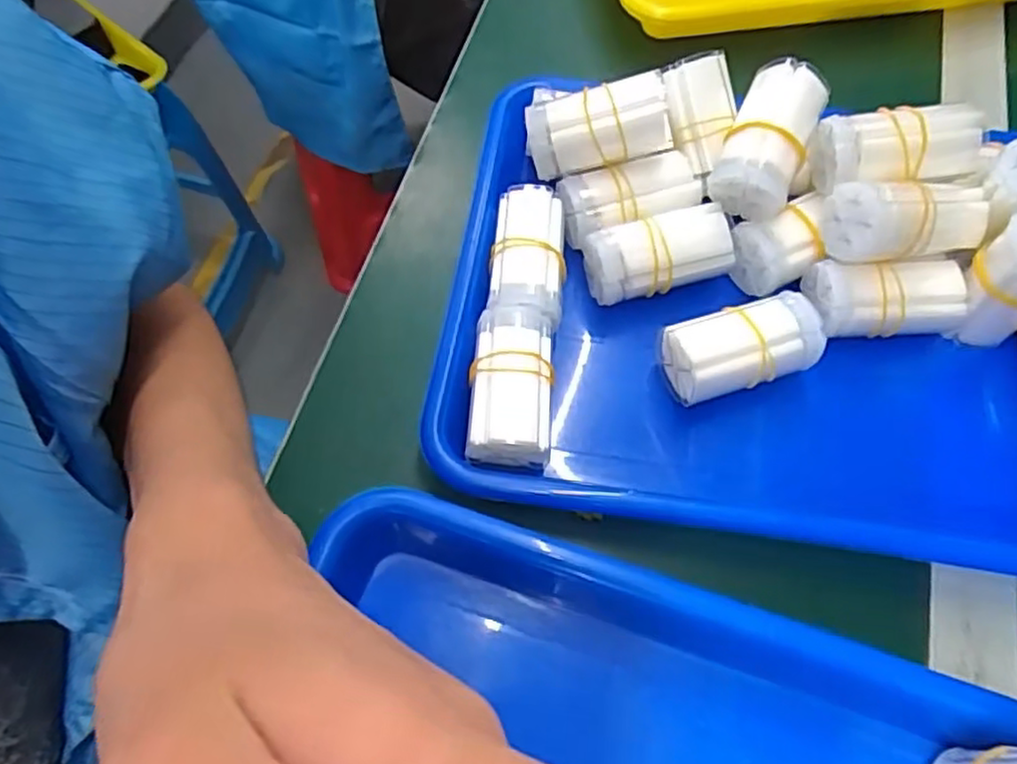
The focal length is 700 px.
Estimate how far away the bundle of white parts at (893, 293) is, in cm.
34.6
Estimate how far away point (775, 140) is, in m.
0.329
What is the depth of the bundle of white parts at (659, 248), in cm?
35.5
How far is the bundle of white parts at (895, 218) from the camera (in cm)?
33.2
